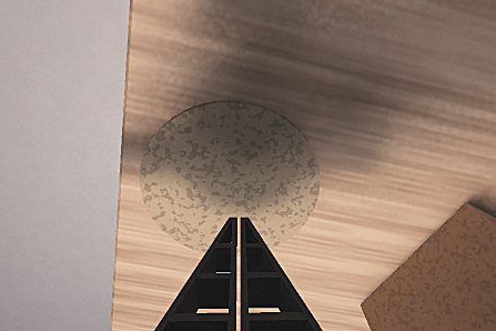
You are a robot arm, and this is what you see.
how far is the coaster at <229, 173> away from the gripper tips
(A) 0.06 m
(B) 0.02 m
(C) 0.10 m
(D) 0.03 m
(D) 0.03 m
Should the TCP slide left or right to align with the surface at <434, 217>?
(A) right
(B) left
(A) right
if the hand moves 0.06 m straight ahead, does it still fall short of the surface at <434, 217>
(A) Yes
(B) No
(B) No
